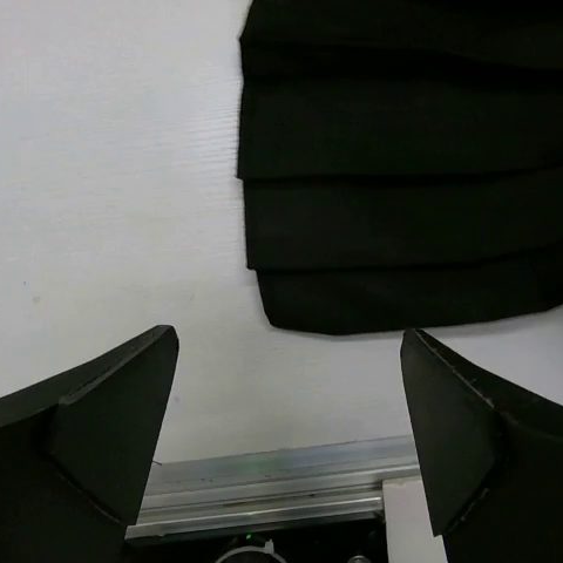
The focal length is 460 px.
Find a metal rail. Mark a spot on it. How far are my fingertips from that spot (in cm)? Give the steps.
Where the fingertips would meet: pixel (286, 339), depth ≈ 14.9 cm
Metal rail: pixel (277, 487), depth ≈ 33.4 cm
Forward = object depth - fingertip depth = 33.4 - 14.9 = 18.5 cm
Right of the fingertips ≈ -1.3 cm
Down from the fingertips ≈ 12.9 cm
Distance = √(forward² + right² + down²) = √(18.5² + (-1.3)² + 12.9²) = 22.6 cm
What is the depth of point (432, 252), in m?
0.317
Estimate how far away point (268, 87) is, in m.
0.311
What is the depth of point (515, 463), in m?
0.069
